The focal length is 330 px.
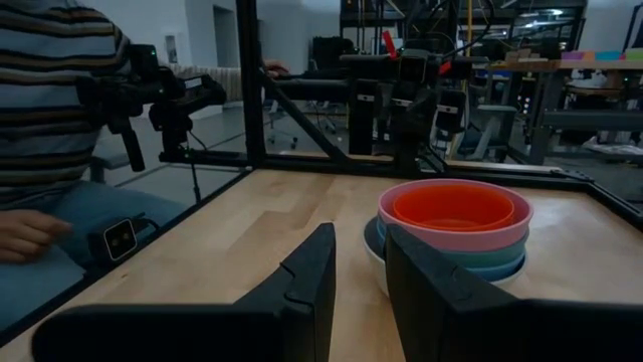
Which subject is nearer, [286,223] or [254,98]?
[286,223]

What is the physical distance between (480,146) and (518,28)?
163.10 inches

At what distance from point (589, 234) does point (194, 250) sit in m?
0.576

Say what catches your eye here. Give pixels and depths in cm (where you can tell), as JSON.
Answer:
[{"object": "striped sleeve", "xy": [50, 101]}, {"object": "pink bowl", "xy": [455, 233], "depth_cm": 27.1}]

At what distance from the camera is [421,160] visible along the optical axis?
2.424 feet

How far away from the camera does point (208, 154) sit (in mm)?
860

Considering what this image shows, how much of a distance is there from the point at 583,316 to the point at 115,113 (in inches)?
27.05

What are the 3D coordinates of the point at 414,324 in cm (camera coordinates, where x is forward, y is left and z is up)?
(7.6, -2.1, -3.3)

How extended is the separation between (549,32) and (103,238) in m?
6.392

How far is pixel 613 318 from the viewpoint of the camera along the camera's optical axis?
0.034 metres

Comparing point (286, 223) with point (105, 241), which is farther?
point (286, 223)

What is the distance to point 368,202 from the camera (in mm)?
591

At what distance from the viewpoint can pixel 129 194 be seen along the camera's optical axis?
699mm

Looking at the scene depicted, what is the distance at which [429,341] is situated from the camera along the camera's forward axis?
0.220 feet

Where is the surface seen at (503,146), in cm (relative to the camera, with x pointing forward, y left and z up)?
(240.4, -133.3, 27.1)

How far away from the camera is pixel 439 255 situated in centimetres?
7.8

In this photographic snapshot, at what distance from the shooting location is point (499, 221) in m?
0.301

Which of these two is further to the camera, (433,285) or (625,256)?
(625,256)
